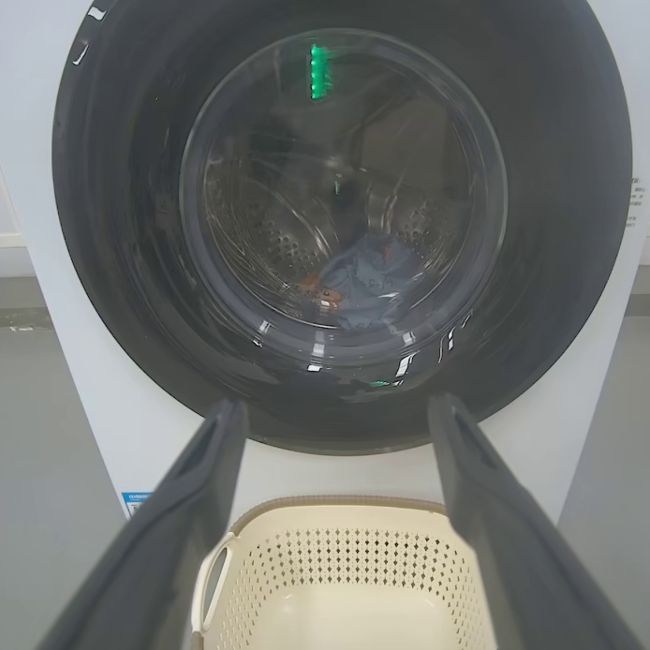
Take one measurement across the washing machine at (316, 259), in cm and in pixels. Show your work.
Real size ≈ 57.5 cm
Edges: (32, 259), (637, 259)
Size in pixels = 637 - 32 = 605 px
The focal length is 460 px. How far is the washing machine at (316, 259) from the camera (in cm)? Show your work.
Distance from the camera = focal length · real size / size in pixels = 460 · 57.5 / 605 = 43.7 cm
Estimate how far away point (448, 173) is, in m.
0.42
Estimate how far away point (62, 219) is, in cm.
38.0
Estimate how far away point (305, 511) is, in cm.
54.4
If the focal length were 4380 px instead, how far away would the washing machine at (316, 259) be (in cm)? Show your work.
Distance from the camera = focal length · real size / size in pixels = 4380 · 57.5 / 605 = 416.3 cm
